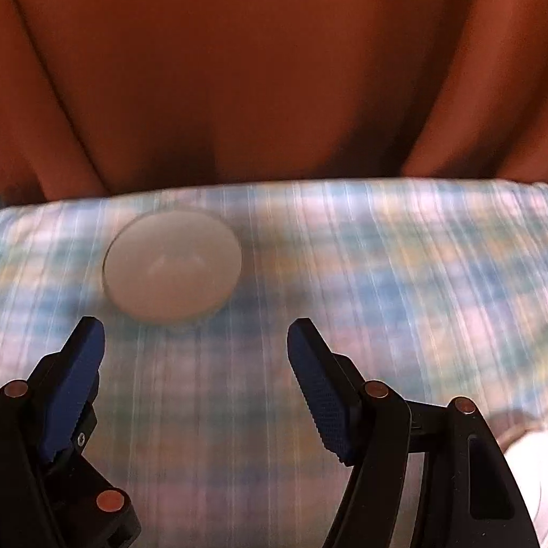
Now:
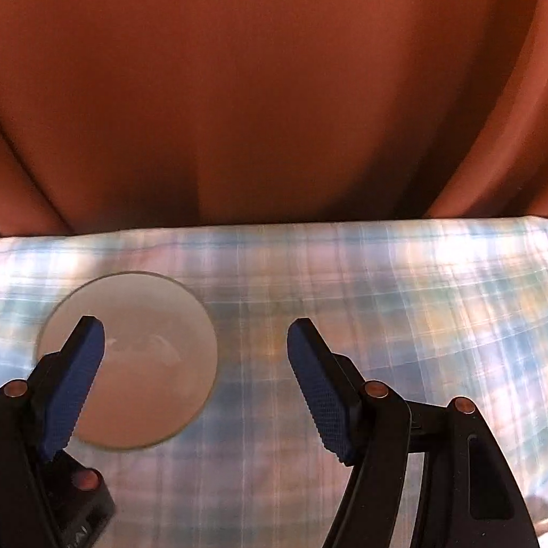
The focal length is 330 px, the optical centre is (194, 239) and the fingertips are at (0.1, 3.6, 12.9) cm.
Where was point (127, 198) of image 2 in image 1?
[157, 161]
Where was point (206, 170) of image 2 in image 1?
[223, 138]
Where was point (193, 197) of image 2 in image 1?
[211, 157]
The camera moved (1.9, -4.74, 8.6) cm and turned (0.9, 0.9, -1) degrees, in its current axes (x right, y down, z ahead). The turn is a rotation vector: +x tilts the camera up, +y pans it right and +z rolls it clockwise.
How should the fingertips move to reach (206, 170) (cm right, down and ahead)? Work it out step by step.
In image 1: (223, 138)
Lens distortion: too large to triangulate
Depth by eye ~ 27.9 cm
Right of the camera ~ 1.1 cm
Down from the camera ~ -6.0 cm
Offset = (right, down, depth) - fingertips = (1.1, -6.0, 27.9) - (0.1, 3.6, 12.9) = (1.0, -9.6, 15.0) cm
Between the fingers? no
